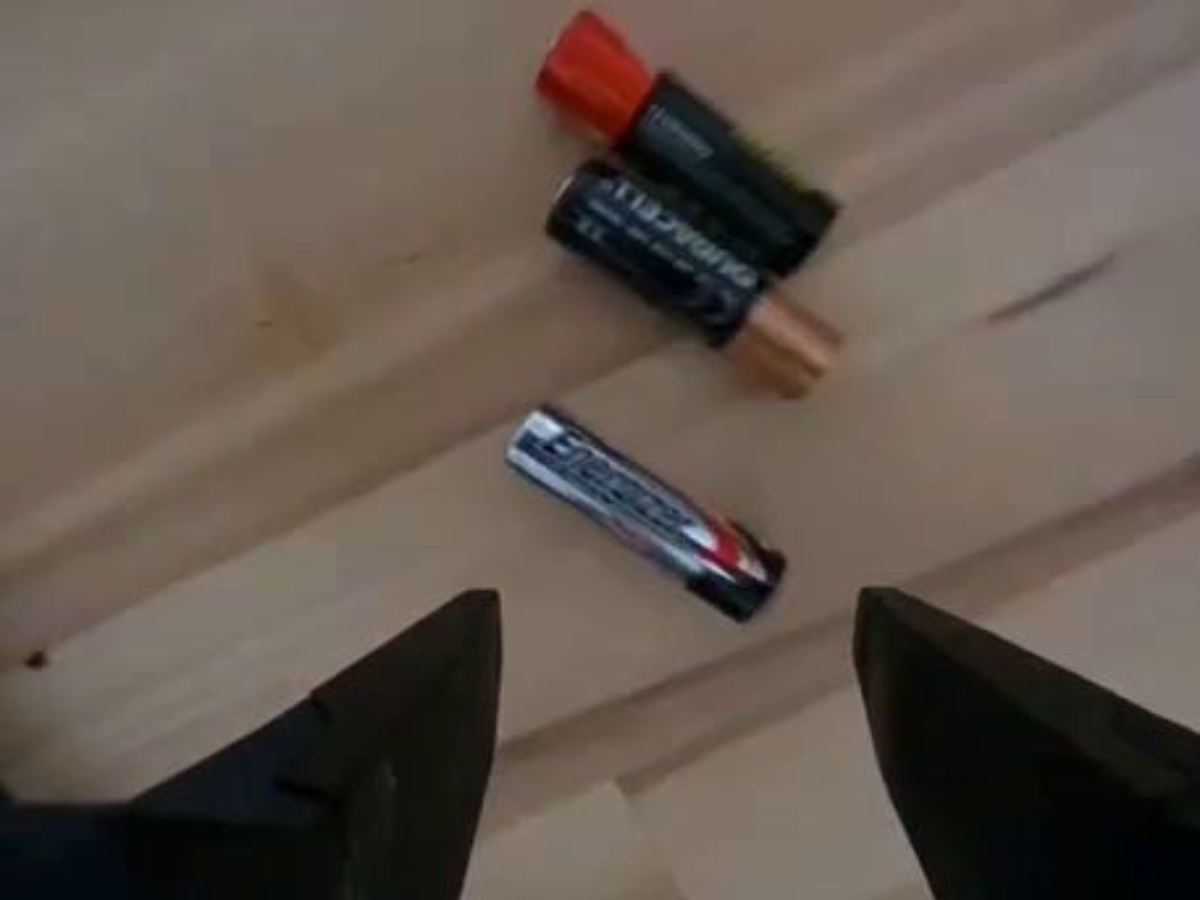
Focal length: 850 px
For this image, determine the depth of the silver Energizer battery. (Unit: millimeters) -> 137 mm.
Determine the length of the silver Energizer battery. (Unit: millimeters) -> 49 mm.
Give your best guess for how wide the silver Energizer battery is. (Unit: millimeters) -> 11 mm.
